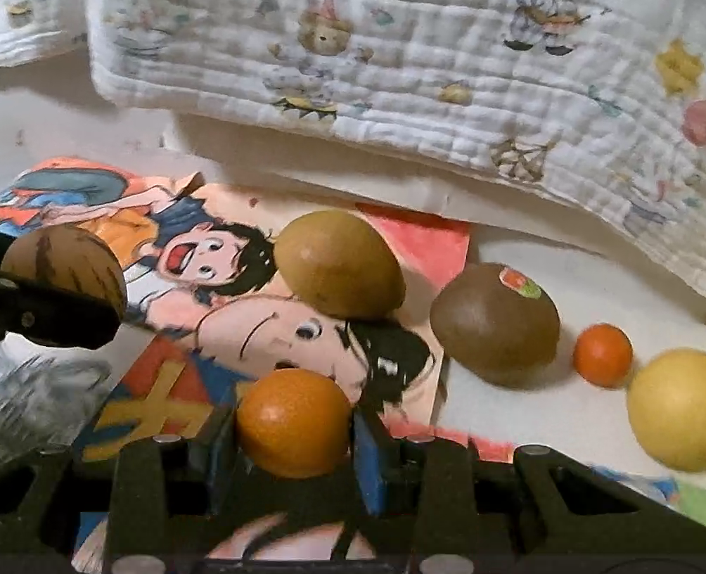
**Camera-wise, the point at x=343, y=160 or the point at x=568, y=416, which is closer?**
the point at x=568, y=416

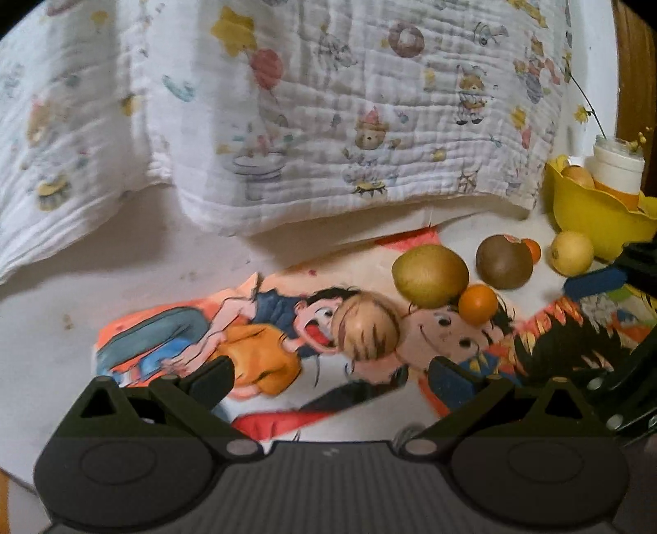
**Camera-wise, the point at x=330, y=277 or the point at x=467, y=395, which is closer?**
the point at x=467, y=395

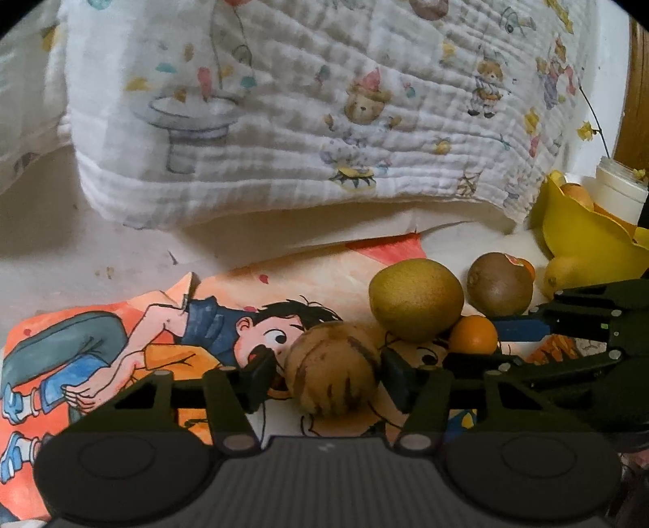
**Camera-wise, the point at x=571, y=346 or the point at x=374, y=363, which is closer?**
the point at x=374, y=363

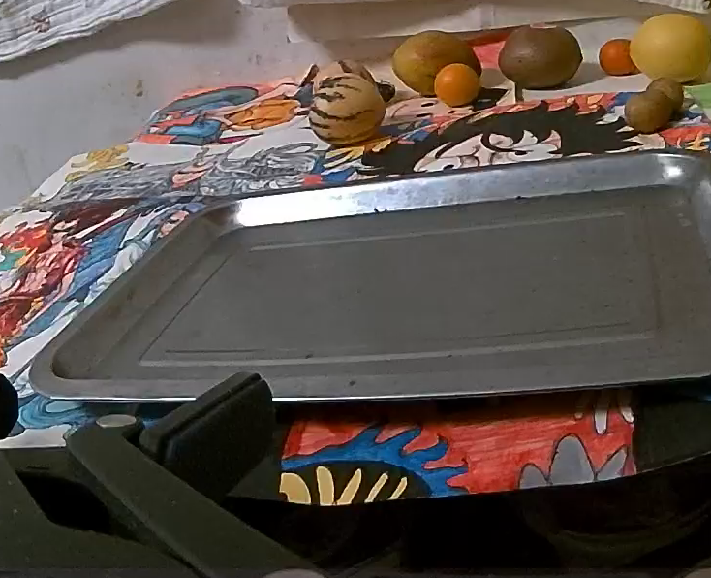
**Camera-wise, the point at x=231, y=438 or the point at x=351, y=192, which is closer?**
the point at x=231, y=438

